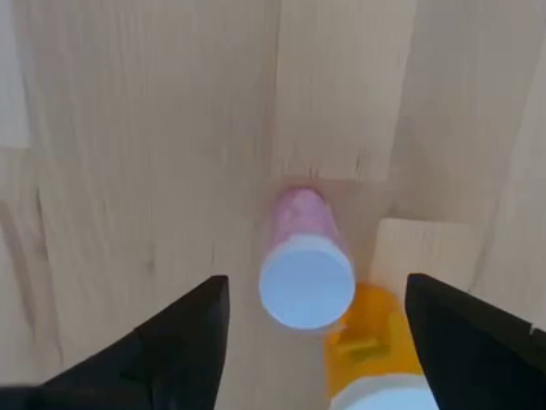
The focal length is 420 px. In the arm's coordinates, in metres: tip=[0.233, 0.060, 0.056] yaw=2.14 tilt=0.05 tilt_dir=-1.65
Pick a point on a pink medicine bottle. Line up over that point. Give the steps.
Pink medicine bottle: pixel (302, 257)
Spot straight below the gripper: (322, 288)
Gap right in the picture ≈ -0.005 m
Gap up in the picture ≈ 0.009 m
Picture right, in the arm's axes = (cos(yaw), sin(yaw)) = (cos(2.14), sin(2.14)) = (-0.539, 0.842)
Picture up, in the arm's axes = (-sin(yaw), cos(yaw)) = (-0.842, -0.539)
Move = gap right · picture right + gap up · picture up = -0.005 · (-0.539, 0.842) + 0.009 · (-0.842, -0.539) = (-0.005, -0.009) m
New position = tip + move = (0.233, 0.060) + (-0.005, -0.009) = (0.228, 0.051) m
Distance to move = √((-0.005)² + (-0.009)²) = 0.010 m
Lined up before the move (within 0.02 m)? 0.010 < 0.02, so yes
